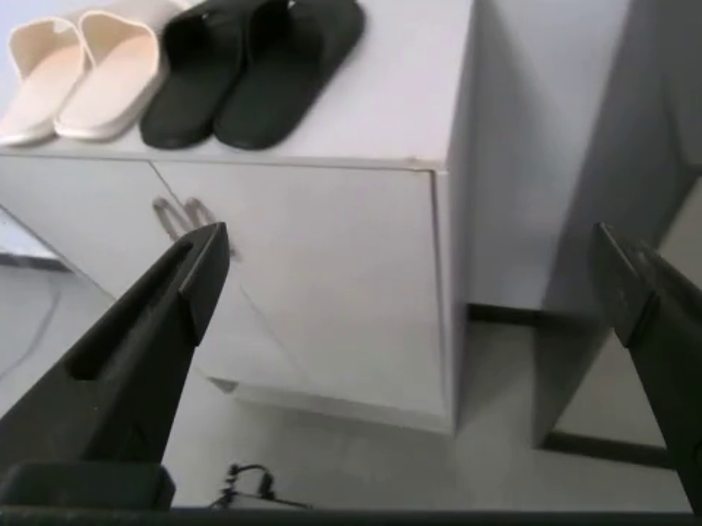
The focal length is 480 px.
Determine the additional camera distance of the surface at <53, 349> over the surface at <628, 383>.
Approx. 584 mm
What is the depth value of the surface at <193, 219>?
Approx. 475 mm
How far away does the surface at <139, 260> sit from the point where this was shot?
Approx. 582 mm
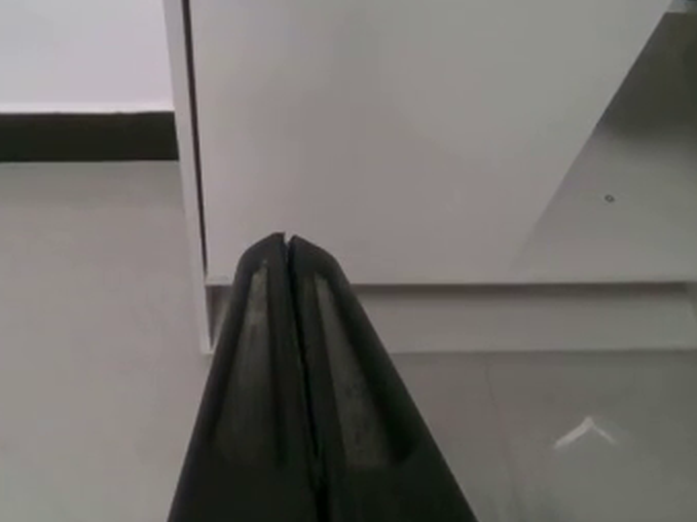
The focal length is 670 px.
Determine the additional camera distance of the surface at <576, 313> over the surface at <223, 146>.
Approx. 278 mm
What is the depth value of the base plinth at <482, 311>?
Approx. 634 mm
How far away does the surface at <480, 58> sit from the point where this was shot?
Approx. 348 mm
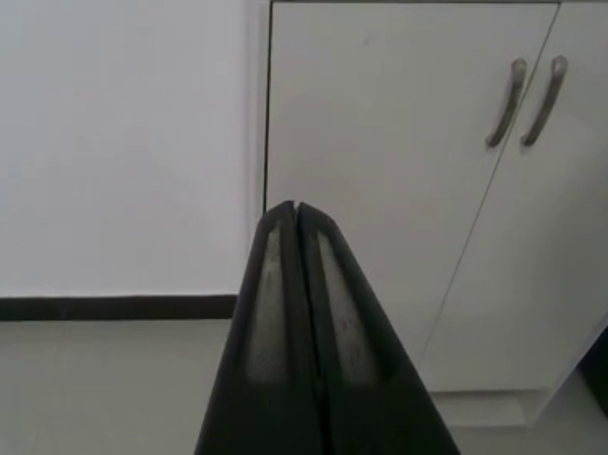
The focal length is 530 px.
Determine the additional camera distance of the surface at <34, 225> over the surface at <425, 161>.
Approx. 299 mm
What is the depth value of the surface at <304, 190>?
Approx. 511 mm
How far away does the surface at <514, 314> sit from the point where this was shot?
Approx. 687 mm
